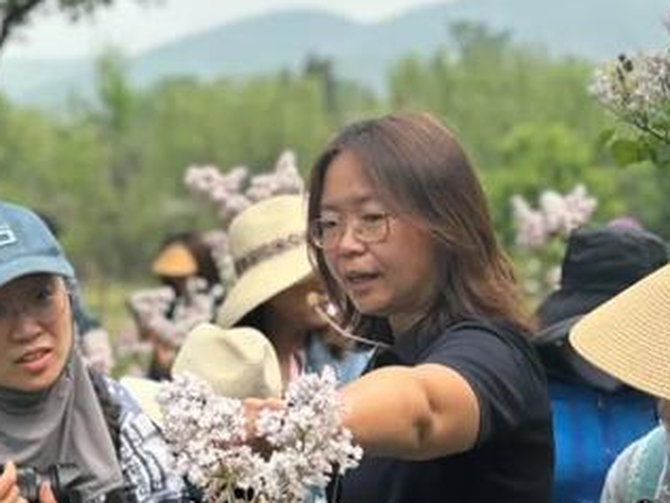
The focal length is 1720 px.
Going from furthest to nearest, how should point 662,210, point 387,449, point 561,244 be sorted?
point 662,210
point 561,244
point 387,449

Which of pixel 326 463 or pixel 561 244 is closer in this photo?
pixel 326 463

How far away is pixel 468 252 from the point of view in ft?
9.62

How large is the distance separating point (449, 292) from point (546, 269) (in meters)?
7.87

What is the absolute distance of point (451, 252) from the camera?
2933mm

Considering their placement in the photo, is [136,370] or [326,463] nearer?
[326,463]

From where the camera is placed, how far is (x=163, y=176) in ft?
235

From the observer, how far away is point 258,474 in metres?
1.98

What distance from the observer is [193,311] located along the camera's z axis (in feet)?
26.7

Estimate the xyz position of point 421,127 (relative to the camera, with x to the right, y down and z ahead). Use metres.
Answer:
(0.15, -0.22, 3.04)

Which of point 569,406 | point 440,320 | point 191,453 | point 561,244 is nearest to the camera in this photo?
point 191,453

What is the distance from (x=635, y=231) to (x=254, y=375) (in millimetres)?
1143

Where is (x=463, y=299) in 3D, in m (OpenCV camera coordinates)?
(0.22, 0.08, 2.89)

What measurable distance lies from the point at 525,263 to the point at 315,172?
30.9 ft

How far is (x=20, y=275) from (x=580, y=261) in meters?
1.74

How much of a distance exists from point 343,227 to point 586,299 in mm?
1426

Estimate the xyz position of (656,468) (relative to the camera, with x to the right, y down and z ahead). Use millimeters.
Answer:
(441, 298, 2376)

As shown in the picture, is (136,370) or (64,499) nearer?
(64,499)

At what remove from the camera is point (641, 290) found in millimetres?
2289

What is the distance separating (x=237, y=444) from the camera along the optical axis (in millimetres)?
1999

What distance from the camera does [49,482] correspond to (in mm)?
3055

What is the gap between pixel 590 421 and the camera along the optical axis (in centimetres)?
389

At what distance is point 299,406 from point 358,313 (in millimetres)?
1196
